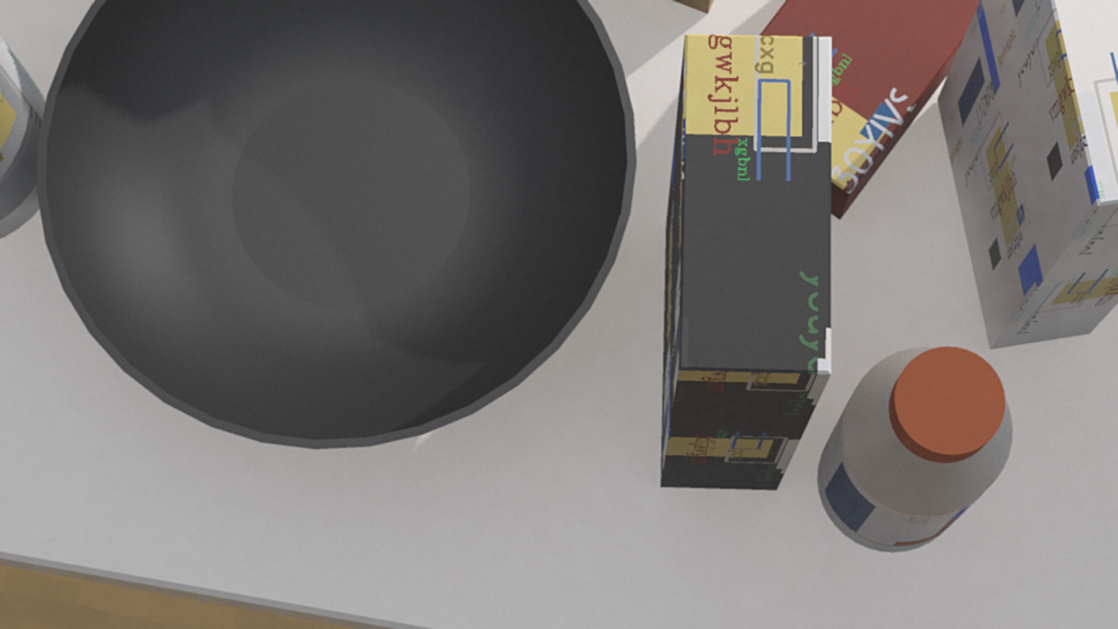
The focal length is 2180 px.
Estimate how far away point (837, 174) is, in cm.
70.5
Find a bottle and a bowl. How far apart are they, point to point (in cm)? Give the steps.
Bottle: pixel (914, 447), depth ≈ 59.3 cm
Bowl: pixel (334, 203), depth ≈ 73.5 cm
Difference in the image plane ≈ 18.8 cm
Depth difference = 73.5 - 59.3 = 14.2 cm
Straight-line distance = √(difference in the image plane² + depth difference²) = √(18.8² + 14.2²) = 23.6 cm
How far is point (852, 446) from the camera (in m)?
0.625
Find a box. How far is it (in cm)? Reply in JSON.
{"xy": [746, 259], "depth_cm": 54.9}
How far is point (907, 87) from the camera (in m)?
0.712
